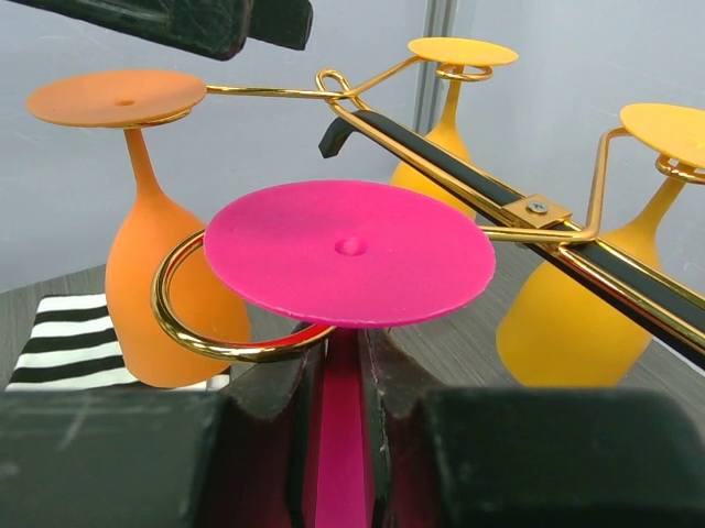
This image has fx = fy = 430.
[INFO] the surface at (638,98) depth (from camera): 0.437 m.
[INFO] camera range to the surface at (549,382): 0.266 m.
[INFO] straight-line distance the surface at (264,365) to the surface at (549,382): 0.229 m.
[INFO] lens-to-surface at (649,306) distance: 0.121 m.
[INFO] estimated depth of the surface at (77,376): 0.415 m.
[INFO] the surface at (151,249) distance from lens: 0.228 m.
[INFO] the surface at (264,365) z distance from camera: 0.095 m.
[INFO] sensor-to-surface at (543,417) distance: 0.033 m.
